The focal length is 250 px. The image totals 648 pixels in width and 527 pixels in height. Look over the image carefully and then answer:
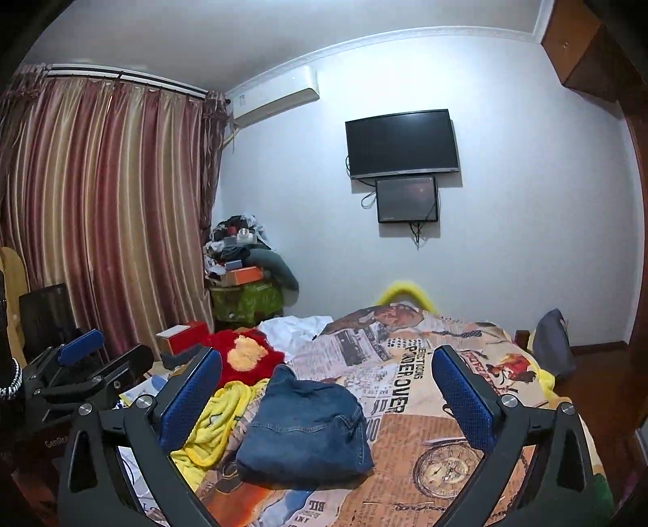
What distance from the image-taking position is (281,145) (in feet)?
6.147

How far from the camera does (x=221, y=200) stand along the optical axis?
2.272m

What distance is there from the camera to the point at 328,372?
0.729 meters

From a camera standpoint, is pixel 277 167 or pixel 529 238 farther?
pixel 277 167

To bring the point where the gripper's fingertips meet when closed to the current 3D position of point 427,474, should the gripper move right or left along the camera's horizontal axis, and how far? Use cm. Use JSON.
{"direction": "right", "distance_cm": 16.8}

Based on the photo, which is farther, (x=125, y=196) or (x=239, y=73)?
(x=239, y=73)

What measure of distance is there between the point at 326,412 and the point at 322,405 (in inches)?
0.96

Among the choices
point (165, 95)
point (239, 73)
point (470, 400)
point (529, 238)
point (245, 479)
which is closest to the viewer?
point (470, 400)

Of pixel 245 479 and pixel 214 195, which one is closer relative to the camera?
pixel 245 479

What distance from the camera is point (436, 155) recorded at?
133.9 centimetres

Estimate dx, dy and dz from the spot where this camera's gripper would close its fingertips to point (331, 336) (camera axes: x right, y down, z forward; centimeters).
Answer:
(1.9, 19.2, 76.5)

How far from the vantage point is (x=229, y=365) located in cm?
72.6

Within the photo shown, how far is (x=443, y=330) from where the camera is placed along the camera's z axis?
2.689ft

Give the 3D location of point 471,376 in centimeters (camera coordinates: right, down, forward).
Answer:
(5.9, 4.2, 8.3)

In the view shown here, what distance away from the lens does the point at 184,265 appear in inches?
68.12

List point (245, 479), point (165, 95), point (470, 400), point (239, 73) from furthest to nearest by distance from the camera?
point (239, 73) > point (165, 95) > point (245, 479) > point (470, 400)

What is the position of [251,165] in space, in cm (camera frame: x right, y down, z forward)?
(-67.9, -98.5, 204.3)

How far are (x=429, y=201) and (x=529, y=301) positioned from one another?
38.83 inches

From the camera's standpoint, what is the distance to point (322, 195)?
1.805 metres

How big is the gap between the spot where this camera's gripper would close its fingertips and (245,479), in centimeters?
42.8

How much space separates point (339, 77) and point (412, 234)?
1374 millimetres

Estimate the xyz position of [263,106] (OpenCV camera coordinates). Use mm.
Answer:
(-537, -1425, 1729)

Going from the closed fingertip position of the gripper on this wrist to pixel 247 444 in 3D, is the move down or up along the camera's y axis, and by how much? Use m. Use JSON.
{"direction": "down", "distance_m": 0.282}

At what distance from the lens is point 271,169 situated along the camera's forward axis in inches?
77.14

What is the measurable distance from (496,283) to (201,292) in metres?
2.159

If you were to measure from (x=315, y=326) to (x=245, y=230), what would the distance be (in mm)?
1105

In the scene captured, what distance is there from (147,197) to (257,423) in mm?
1836
